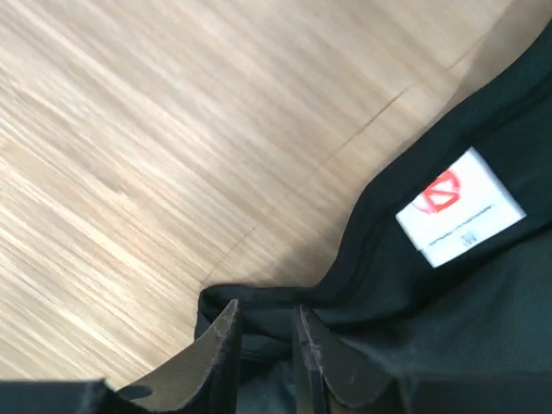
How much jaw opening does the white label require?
Approximately 0.032 metres

